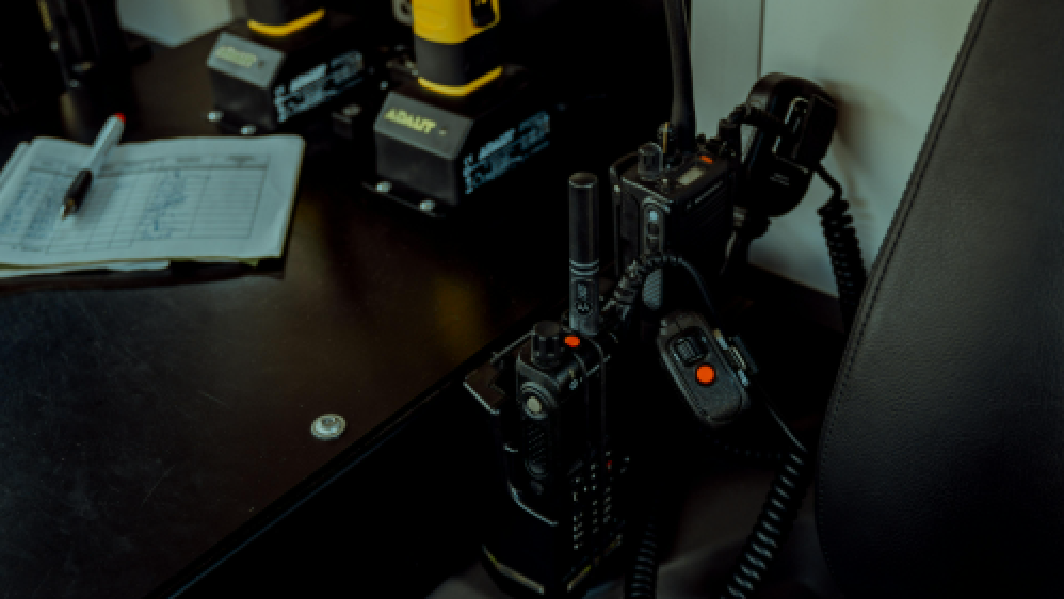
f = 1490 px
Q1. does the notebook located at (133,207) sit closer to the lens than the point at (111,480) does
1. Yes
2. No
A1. 2

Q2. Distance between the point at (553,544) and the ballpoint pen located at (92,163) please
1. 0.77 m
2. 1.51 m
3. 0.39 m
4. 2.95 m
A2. 3

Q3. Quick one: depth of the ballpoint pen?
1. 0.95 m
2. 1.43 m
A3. 1

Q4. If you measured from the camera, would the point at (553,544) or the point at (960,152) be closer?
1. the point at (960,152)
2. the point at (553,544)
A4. 1

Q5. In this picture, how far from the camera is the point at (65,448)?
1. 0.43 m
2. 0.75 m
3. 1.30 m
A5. 2

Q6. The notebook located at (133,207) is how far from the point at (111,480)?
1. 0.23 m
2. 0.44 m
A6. 1

